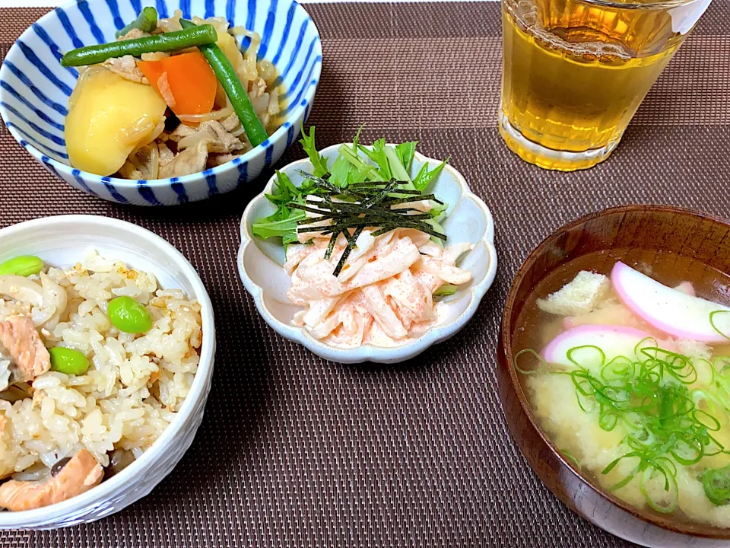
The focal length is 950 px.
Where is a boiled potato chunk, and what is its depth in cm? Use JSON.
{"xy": [109, 120], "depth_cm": 40.9}
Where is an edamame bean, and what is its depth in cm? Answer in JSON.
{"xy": [128, 315], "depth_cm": 35.7}
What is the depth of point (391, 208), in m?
0.41
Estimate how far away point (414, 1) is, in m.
0.53
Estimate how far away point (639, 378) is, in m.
0.35
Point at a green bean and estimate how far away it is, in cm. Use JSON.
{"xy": [141, 46], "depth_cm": 43.0}
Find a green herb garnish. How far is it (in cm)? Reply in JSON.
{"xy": [353, 196], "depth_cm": 40.8}
